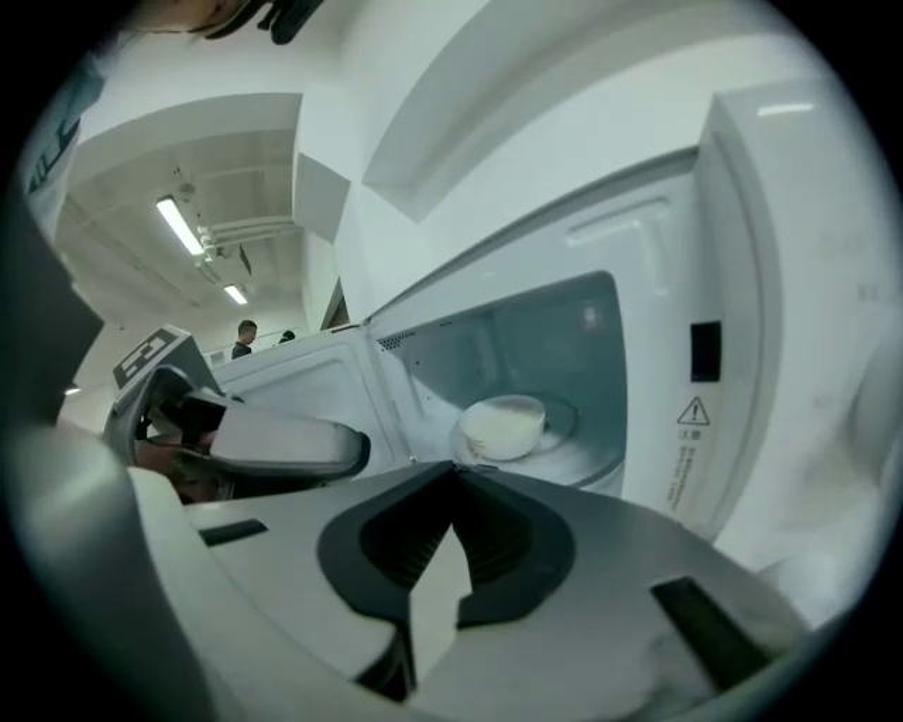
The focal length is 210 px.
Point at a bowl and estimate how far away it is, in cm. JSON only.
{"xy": [504, 425], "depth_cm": 22.2}
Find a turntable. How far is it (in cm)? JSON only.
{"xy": [555, 439], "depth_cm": 23.9}
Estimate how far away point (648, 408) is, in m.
0.070
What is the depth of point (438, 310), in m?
0.156
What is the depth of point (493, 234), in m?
0.098
